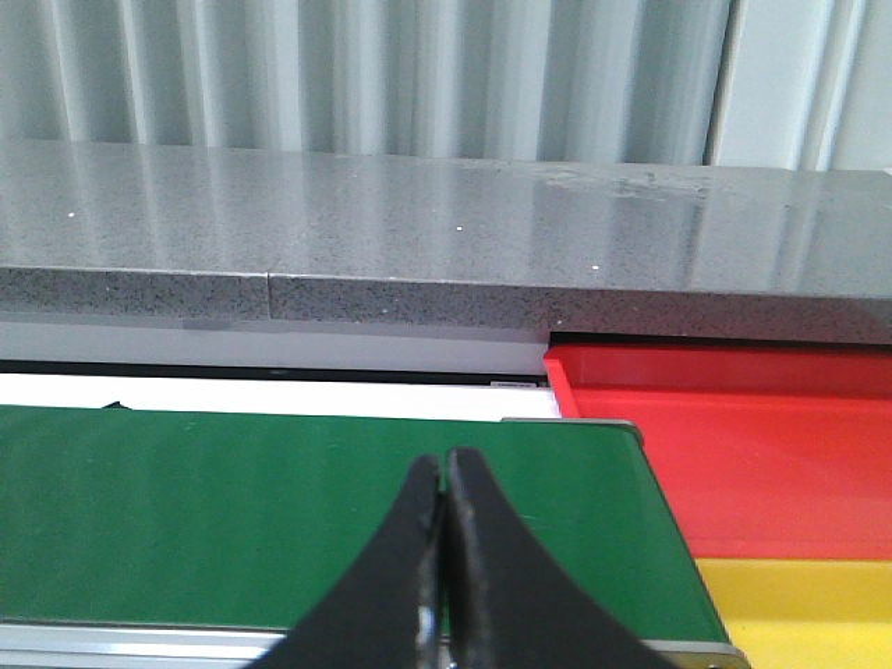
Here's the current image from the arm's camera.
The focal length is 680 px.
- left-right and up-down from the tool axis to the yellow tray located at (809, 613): 17.7 centimeters to the right, 18.5 centimeters down
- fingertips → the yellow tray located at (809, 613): 30.8 centimeters
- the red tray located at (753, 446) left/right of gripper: right
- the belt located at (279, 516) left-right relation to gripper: left
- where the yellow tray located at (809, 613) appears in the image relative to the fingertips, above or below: below
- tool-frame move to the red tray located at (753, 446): 21.5 centimeters to the right, 18.6 centimeters down, 33.1 centimeters forward
